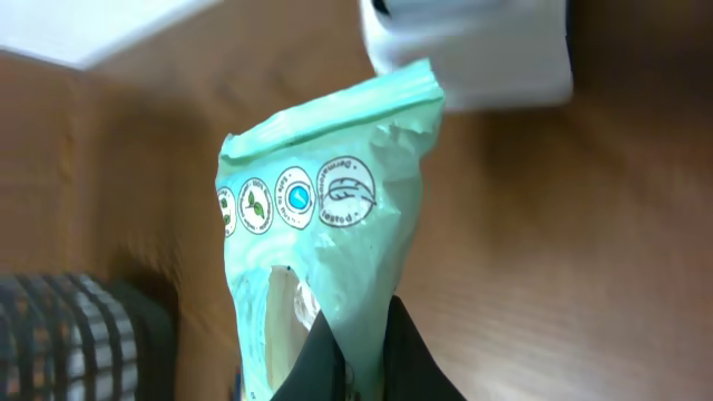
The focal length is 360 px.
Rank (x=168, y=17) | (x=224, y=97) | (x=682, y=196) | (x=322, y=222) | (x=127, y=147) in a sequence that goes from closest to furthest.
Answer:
(x=322, y=222), (x=682, y=196), (x=224, y=97), (x=168, y=17), (x=127, y=147)

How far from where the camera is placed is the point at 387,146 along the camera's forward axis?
81 millimetres

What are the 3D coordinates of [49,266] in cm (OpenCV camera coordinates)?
(-55.8, 12.5, 65.7)

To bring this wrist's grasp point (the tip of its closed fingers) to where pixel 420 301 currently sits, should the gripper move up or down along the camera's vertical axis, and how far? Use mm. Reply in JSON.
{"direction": "down", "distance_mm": 27}

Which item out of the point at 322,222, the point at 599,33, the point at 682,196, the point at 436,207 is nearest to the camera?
the point at 322,222

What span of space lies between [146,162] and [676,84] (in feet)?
1.667

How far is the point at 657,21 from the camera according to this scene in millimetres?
156

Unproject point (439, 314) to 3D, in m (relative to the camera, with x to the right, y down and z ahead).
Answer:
(0.050, 0.068, 0.211)

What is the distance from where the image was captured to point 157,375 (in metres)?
0.385

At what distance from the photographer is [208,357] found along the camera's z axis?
0.355 meters

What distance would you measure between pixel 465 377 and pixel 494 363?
0.064 feet

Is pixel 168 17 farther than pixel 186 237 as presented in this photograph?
Yes

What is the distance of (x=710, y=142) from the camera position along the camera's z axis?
0.144 metres

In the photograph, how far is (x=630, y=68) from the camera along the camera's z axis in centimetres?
16.1

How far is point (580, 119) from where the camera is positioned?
0.564 ft

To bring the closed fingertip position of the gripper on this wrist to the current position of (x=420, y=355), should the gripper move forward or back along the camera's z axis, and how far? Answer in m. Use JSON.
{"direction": "back", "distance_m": 0.028}

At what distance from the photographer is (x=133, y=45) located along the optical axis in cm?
50.9

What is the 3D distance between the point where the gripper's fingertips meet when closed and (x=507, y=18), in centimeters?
12.3

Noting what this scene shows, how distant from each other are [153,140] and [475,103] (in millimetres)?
409

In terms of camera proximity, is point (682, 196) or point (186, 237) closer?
point (682, 196)

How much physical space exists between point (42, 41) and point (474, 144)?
0.693 m

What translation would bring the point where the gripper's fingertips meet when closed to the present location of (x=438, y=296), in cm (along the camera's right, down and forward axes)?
(5.0, 2.3, 11.7)

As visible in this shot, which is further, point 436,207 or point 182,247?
point 182,247

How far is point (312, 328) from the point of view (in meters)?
0.079

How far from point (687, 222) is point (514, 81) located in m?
0.092

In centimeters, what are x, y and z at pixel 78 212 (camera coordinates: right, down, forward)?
(-47.7, 2.3, 62.2)

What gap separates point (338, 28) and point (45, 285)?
417 mm
